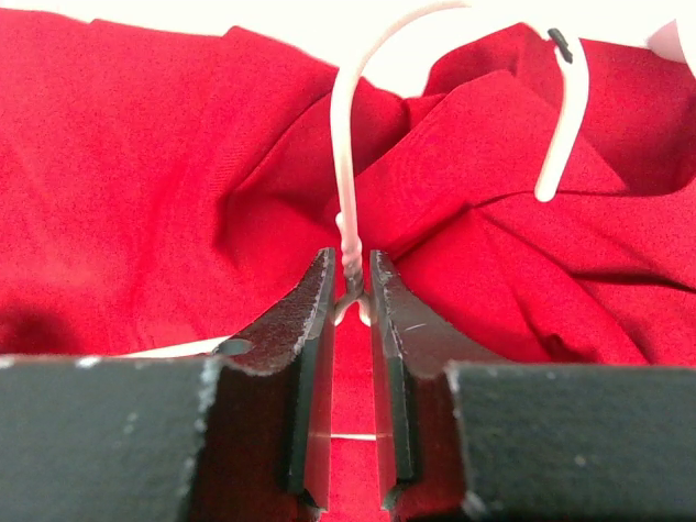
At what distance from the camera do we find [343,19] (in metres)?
0.20

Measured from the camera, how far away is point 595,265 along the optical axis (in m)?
0.19

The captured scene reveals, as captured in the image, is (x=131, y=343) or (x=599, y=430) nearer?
(x=599, y=430)

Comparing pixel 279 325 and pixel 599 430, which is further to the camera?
pixel 279 325

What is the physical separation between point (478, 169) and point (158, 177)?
0.15 meters

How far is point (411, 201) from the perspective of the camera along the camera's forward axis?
0.574ft

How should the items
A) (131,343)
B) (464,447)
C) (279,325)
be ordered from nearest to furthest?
(464,447) → (279,325) → (131,343)

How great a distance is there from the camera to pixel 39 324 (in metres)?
0.24

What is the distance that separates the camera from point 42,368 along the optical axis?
0.04 meters

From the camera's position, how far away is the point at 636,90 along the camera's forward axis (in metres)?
0.18

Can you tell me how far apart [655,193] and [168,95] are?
22.2cm

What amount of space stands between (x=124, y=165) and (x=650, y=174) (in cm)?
24.7

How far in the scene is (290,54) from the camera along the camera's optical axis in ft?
0.61

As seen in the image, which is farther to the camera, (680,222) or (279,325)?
(680,222)

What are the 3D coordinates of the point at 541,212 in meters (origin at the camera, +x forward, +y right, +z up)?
(0.183, 0.085, 0.022)

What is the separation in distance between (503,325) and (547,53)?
122mm

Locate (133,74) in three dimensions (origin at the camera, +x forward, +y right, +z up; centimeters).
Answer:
(20.6, -10.3, 9.0)

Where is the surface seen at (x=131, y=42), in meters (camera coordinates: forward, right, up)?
(0.204, -0.103, 0.104)

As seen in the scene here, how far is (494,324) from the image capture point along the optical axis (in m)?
0.19

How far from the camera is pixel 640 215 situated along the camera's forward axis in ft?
0.57

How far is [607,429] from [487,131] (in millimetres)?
151

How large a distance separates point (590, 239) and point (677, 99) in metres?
0.07

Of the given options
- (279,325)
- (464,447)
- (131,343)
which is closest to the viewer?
(464,447)
